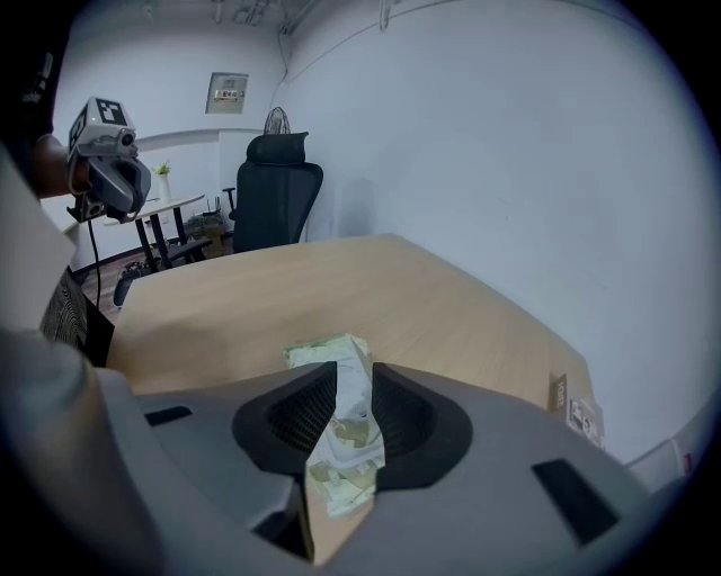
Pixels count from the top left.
Operator: If I'm looking through this camera, how far away is pixel (328,406)?
(1) 5 cm
(2) 2 cm
(3) 3 cm
(4) 9 cm
Robot: (4)
Operator: Which is closer to where the photo was taken from, pixel (241,273) or pixel (234,315)?
(1) pixel (234,315)
(2) pixel (241,273)
Robot: (1)
Operator: Give the depth of pixel (496,369) relative to the camera.
(1) 109 cm
(2) 26 cm
(3) 225 cm
(4) 53 cm
Robot: (2)
Operator: Distance of pixel (252,354) from the lens?
(1) 21 cm
(2) 11 cm
(3) 41 cm
Robot: (1)
Operator: Judge whether pixel (344,356) lies more than 8 cm away from the camera.
(1) No
(2) Yes
Robot: (2)
